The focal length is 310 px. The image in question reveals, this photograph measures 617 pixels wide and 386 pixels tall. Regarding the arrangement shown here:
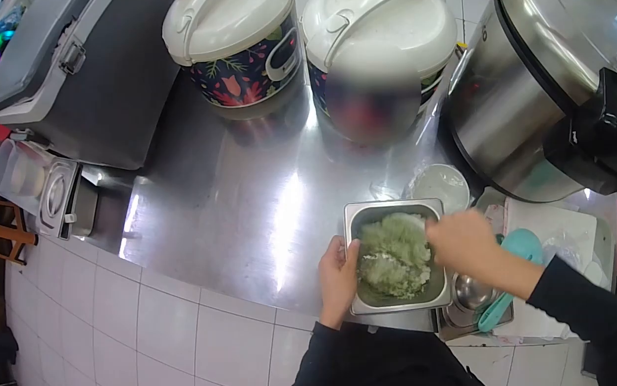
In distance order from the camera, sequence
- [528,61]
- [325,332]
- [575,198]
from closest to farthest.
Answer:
1. [528,61]
2. [325,332]
3. [575,198]

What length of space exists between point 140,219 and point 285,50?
45.5cm

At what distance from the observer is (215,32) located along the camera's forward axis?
0.476 m

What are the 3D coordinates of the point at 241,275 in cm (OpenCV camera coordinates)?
(-12.8, 14.9, 54.2)

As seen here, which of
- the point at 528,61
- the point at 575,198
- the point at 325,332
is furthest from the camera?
the point at 575,198

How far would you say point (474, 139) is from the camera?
490 mm

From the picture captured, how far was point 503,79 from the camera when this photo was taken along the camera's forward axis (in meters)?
0.383

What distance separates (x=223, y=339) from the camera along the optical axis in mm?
1249

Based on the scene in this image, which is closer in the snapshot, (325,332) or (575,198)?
(325,332)

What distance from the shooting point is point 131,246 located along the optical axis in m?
0.584

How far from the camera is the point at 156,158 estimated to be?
623mm

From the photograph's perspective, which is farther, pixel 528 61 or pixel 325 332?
pixel 325 332

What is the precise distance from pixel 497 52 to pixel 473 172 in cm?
24.4

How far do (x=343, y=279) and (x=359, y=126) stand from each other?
0.306 meters

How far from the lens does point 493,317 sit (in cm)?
42.1

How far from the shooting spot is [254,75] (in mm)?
517

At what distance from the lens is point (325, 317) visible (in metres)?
0.398

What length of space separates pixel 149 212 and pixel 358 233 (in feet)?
1.447

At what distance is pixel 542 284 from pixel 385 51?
38.3cm

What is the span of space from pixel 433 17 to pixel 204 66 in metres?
0.382

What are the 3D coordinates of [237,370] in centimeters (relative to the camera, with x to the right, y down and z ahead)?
(-37.2, 80.8, 122.5)

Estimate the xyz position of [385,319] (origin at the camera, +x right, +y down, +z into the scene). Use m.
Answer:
(0.129, 0.224, 0.494)

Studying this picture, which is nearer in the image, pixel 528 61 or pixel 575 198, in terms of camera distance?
pixel 528 61
